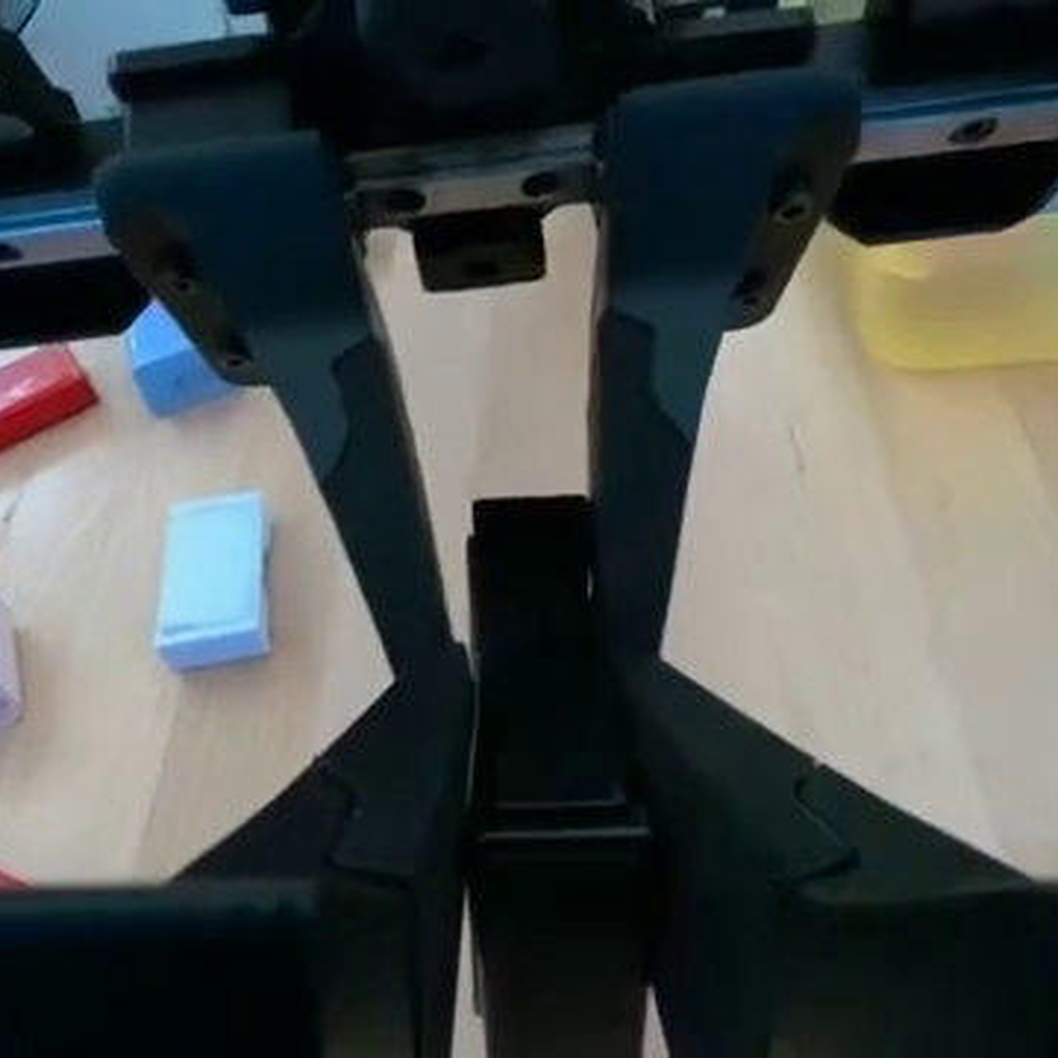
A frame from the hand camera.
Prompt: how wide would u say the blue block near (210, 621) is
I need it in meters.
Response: I'd put it at 0.035 meters.

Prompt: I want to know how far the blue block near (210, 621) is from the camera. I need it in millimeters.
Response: I'd estimate 310 millimeters.

